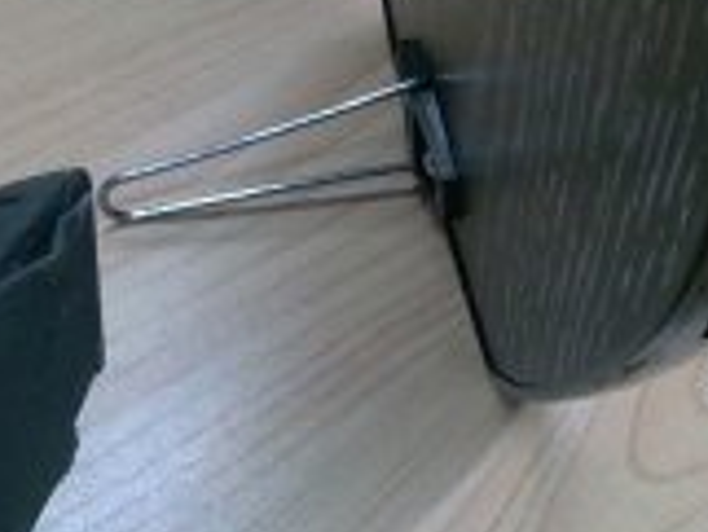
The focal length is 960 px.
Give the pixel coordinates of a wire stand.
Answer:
(261, 169)

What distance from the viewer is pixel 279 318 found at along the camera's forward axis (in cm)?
19.4

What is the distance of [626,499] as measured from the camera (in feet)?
0.583

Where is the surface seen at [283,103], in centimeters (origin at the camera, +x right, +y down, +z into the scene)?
(-1.8, -4.1, 23.6)

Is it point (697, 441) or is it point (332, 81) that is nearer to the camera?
point (697, 441)

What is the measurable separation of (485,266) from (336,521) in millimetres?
52

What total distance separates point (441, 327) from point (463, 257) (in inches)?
0.61

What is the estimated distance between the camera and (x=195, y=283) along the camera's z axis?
0.646 feet

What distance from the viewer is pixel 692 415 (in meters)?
0.192

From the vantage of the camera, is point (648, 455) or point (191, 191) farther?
point (191, 191)

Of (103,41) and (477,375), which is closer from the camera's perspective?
(477,375)

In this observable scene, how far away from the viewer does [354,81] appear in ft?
0.802

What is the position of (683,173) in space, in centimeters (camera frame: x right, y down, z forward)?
(2.4, -0.7, 7.0)

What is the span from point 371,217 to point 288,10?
0.259 ft

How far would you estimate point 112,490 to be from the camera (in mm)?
167

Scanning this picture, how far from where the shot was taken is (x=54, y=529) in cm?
16.1

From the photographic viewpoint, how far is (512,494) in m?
0.176

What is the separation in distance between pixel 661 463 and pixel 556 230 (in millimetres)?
92
